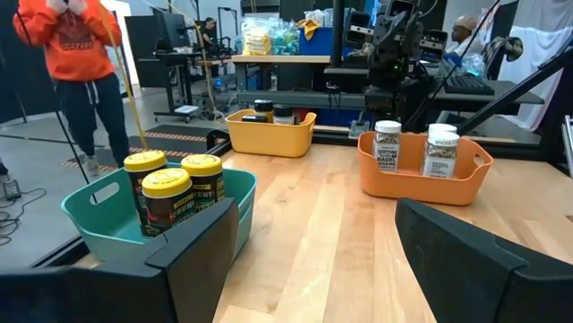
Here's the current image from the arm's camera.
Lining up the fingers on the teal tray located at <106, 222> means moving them 25.1 cm to the left and 14.6 cm down.
